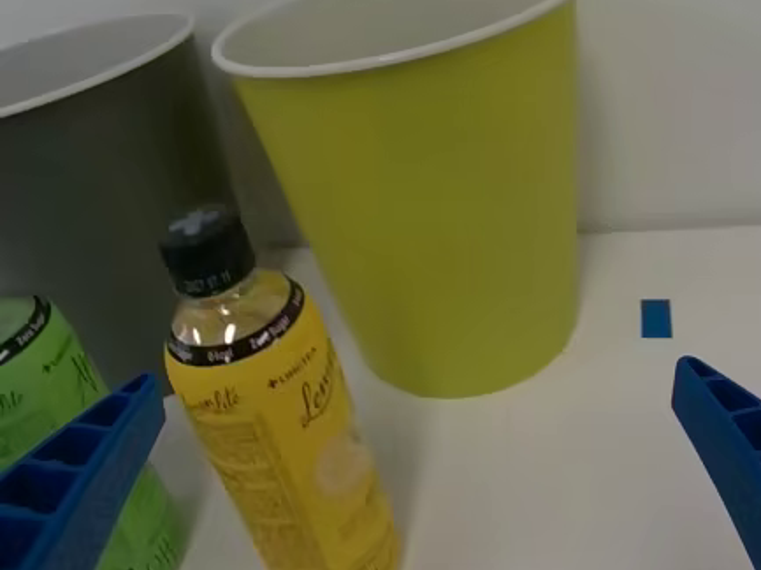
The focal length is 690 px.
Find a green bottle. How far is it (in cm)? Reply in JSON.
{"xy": [137, 546], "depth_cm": 33.8}
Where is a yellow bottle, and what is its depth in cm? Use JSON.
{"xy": [283, 430], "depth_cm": 26.1}
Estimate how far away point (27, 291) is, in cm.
41.6
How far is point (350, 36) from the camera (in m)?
0.48
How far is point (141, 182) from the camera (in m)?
0.41
